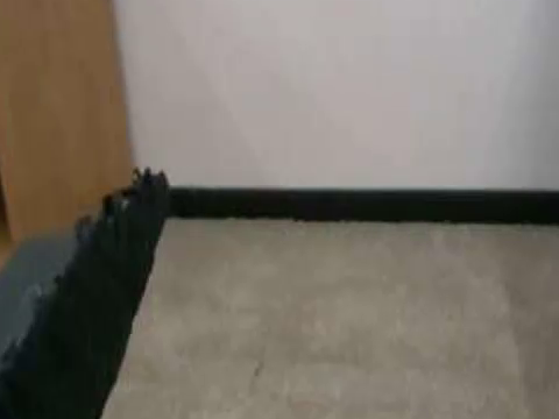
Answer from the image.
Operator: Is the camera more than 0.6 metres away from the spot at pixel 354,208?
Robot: yep
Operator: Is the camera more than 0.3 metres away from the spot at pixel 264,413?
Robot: yep
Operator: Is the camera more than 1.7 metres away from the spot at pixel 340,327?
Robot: nope
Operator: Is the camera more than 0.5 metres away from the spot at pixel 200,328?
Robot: yep
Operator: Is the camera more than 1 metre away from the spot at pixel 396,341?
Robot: nope
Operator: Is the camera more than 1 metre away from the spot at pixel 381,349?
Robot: nope
